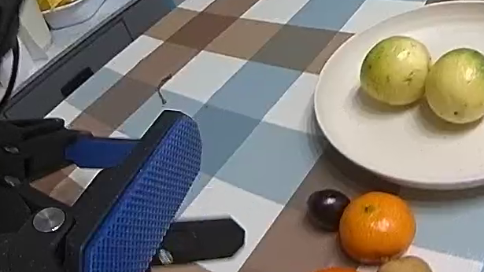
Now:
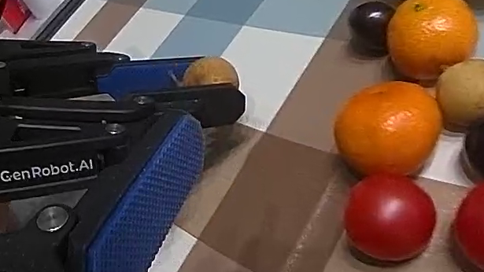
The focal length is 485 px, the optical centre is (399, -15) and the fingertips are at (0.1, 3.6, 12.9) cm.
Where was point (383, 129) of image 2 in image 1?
out of view
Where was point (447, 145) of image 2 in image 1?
out of view
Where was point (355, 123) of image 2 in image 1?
out of view
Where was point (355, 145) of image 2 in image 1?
out of view
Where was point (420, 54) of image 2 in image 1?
[366, 247]
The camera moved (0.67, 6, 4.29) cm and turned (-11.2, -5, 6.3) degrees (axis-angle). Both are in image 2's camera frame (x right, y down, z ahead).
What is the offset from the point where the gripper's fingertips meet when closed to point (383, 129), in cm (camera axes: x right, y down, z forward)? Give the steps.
In image 1: out of view, so can't triangulate
Depth by eye ≈ 16.7 cm
Right of the camera = (x − centre x) × depth / focal length = (383 − 399) × 16.7 / 485 = -0.6 cm
Down from the camera = (y − centre y) × depth / focal length = (129 − (-15)) × 16.7 / 485 = 5.0 cm
From the fingertips = (right, down, depth) − fingertips = (-0.6, 5.0, 16.7) − (0.1, 3.6, 12.9) = (-0.7, 1.4, 3.8) cm
If I closed now, would that point be between the fingertips? no
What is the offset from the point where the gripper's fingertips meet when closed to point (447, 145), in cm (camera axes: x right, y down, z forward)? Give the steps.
In image 1: out of view, so can't triangulate
Depth by eye ≈ 19.2 cm
Right of the camera ≈ 2.0 cm
Down from the camera ≈ 6.6 cm
From the fingertips = (right, down, depth) − fingertips = (2.0, 6.6, 19.2) − (0.1, 3.6, 12.9) = (1.9, 3.0, 6.3) cm
If I closed now, would that point be between the fingertips? no
